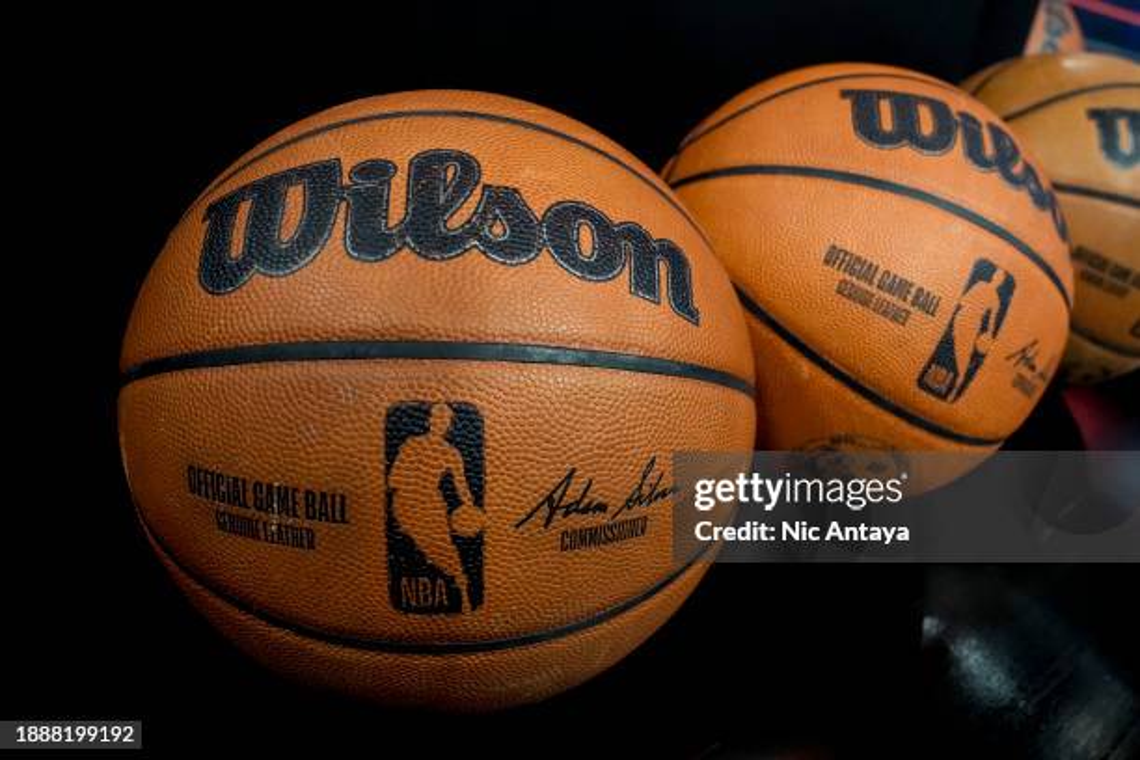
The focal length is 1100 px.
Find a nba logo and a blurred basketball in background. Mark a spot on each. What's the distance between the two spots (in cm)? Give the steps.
Nba logo: pixel (434, 507), depth ≈ 41.3 cm
Blurred basketball in background: pixel (883, 257), depth ≈ 54.1 cm
Gap across the image ≈ 23.1 cm
Depth gap = 54.1 - 41.3 = 12.8 cm
Distance = √(gap across the image² + depth gap²) = √(23.1² + 12.8²) = 26.4 cm
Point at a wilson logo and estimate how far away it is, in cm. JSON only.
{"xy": [429, 228], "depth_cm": 42.6}
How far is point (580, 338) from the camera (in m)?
0.43
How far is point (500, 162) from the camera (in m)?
0.45
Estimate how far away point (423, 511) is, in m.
0.41
